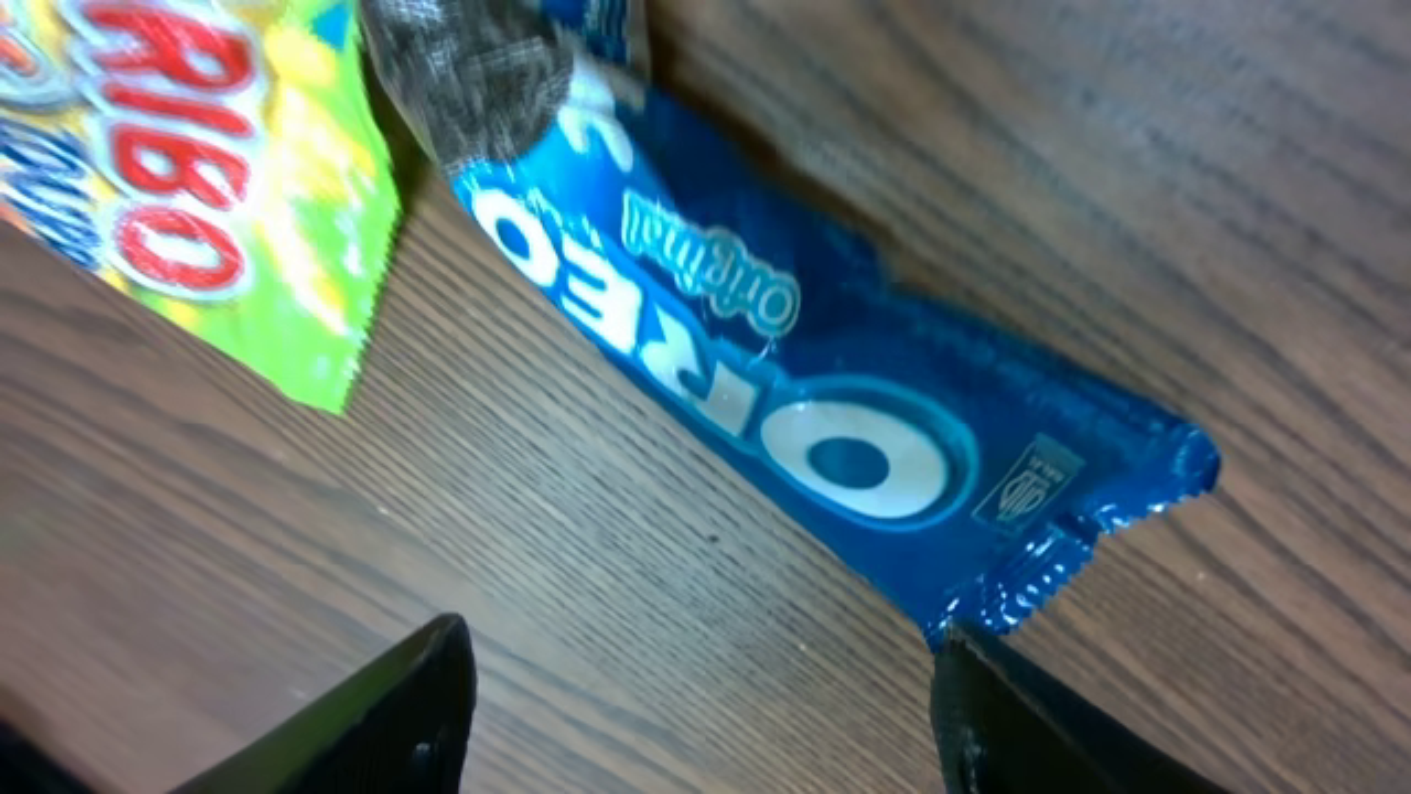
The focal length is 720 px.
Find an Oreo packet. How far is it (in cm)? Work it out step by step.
Location: (942, 448)
Edges: (411, 125), (1089, 550)
Span in the image = √((1089 − 411)² + (550 − 125)²) = 800 px
Actual span ≈ 12.7 cm
Distance = focal length × actual span / span in the image = 720 × 12.7 / 800 = 11.4 cm
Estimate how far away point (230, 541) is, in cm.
20.8
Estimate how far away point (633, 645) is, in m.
0.179
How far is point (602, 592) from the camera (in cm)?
17.6
